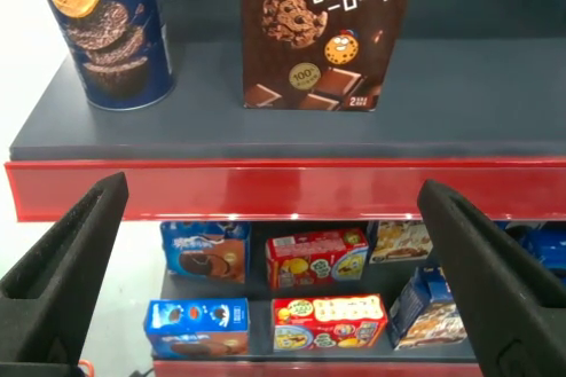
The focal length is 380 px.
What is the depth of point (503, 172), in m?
0.222
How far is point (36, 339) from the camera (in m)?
0.072
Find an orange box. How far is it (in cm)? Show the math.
Position in the image: (336, 321)
Edges: (274, 325), (386, 320)
Size in the image = sqrt((386 - 274)**2 + (325 - 320)**2) = 112 px
Real size ~ 14.1 cm
Depth = focal length * real size / size in the image = 380 * 14.1 / 112 = 47.8 cm
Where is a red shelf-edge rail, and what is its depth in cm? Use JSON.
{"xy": [521, 188], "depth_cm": 22.6}
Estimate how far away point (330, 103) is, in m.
0.237
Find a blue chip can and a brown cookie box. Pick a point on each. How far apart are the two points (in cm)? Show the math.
Blue chip can: at (114, 29), depth ~ 21.0 cm
Brown cookie box: at (303, 79), depth ~ 22.5 cm
Difference across the image ~ 11.2 cm
Depth difference = 22.5 - 21.0 = 1.5 cm
Straight-line distance = sqrt(difference across the image**2 + depth difference**2) = sqrt(11.2**2 + 1.5**2) = 11.3 cm
